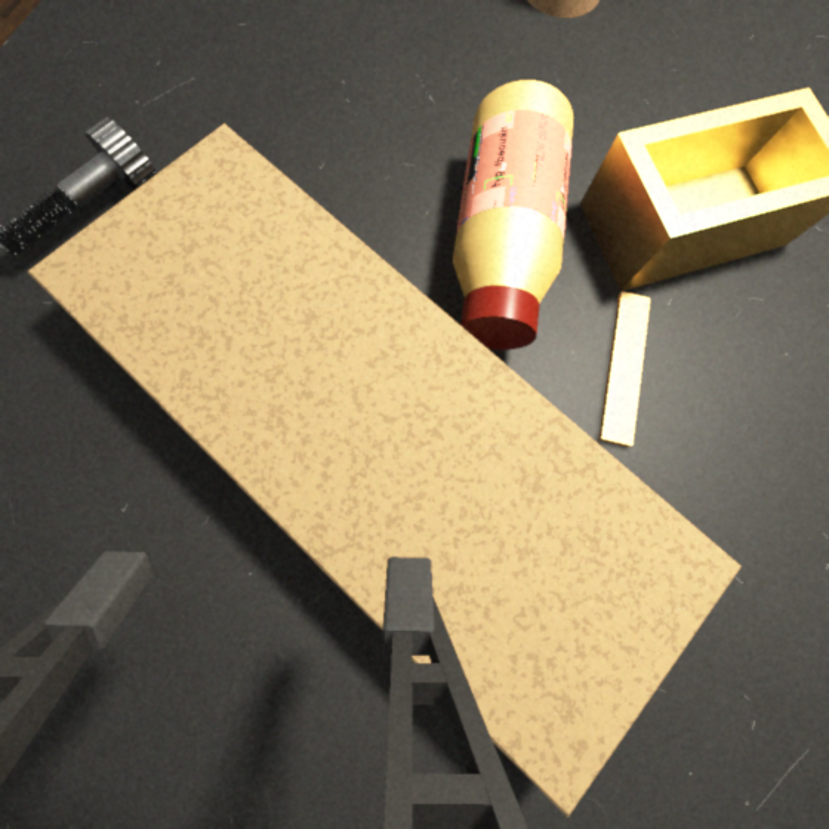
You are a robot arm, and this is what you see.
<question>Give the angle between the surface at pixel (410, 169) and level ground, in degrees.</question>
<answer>0°</answer>
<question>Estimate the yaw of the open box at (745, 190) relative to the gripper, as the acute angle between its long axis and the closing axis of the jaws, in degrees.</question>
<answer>19°</answer>
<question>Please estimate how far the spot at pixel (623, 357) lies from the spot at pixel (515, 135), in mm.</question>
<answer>102 mm</answer>
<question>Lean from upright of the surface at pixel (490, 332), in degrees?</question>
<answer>0°</answer>
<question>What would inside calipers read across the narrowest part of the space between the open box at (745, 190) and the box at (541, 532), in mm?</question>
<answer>79 mm</answer>
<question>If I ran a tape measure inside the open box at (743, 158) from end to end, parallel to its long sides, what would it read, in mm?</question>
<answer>74 mm</answer>
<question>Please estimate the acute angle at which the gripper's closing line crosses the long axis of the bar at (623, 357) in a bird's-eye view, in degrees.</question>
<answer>78°</answer>
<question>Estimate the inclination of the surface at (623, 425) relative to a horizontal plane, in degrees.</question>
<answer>0°</answer>
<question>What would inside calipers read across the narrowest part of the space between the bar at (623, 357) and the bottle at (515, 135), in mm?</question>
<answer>37 mm</answer>
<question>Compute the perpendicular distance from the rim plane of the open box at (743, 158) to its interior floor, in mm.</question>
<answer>33 mm</answer>
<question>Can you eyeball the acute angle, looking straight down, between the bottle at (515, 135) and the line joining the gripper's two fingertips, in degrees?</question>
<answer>82°</answer>
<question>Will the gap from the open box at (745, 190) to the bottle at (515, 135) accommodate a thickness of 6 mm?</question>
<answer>yes</answer>
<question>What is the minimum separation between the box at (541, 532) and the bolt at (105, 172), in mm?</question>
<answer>22 mm</answer>
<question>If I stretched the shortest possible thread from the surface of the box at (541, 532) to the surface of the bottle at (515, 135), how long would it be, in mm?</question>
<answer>4 mm</answer>
